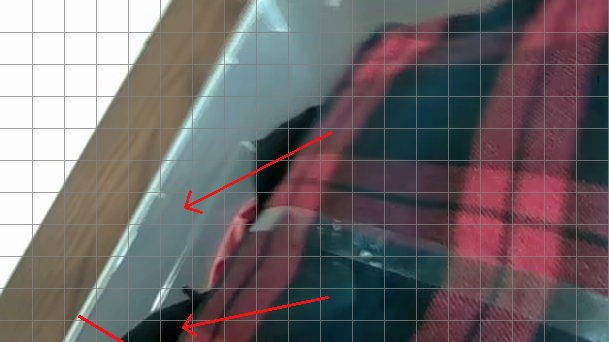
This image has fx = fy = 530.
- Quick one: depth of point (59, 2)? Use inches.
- Somewhere near 16.6 inches.
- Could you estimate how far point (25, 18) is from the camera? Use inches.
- Looks like 15.6 inches.
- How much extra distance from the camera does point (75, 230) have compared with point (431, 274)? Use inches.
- by 10.0 inches
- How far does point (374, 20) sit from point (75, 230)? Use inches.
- Approximately 11.6 inches.
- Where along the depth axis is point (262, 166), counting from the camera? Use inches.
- I'd estimate 11.8 inches.
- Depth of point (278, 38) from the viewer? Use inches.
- 12.0 inches.
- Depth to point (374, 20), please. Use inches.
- Its depth is about 11.5 inches.
